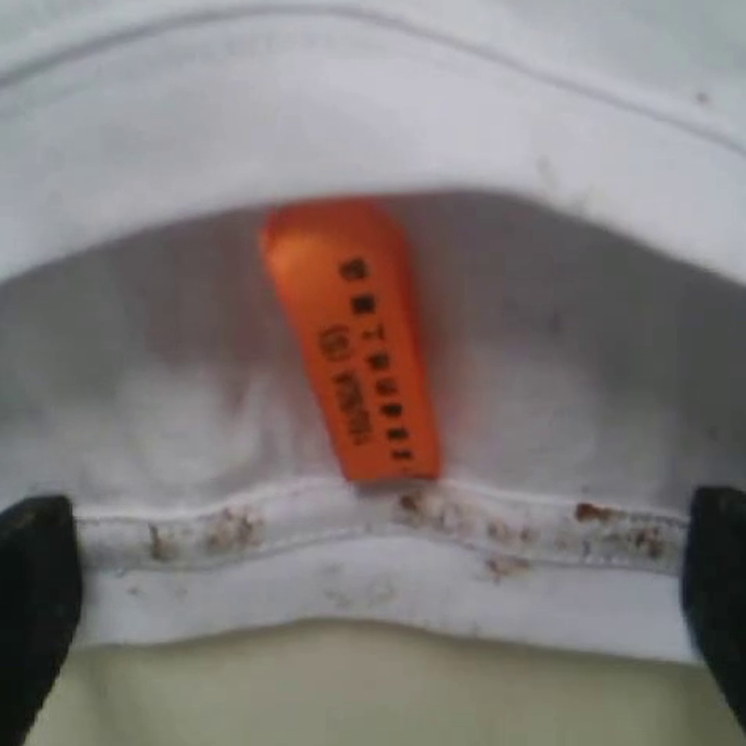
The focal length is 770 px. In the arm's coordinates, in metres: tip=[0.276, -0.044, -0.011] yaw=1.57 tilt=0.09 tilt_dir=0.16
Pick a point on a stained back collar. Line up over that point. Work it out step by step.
Stained back collar: pixel (392, 537)
Spot straight below the gripper: (383, 539)
Offset right in the picture ≈ 0.002 m
Offset up in the picture ≈ 0.000 m
Picture right, in the arm's axes = (cos(yaw), sin(yaw)) = (cos(1.57), sin(1.57)) = (0.001, 1.000)
Picture up, in the arm's axes = (-sin(yaw), cos(yaw)) = (-1.000, 0.001)
Move = offset right × picture right + offset up × picture up = 0.002 × (0.001, 1.000) + 0.000 × (-1.000, 0.001) = (0.000, 0.002) m
Goal = tip + move = (0.276, -0.044) + (0.000, 0.002) = (0.276, -0.042) m
Length of the move = √(0.000² + 0.002²) = 0.002 m
Lined up already (within 0.02 m)? 0.002 < 0.02, so yes
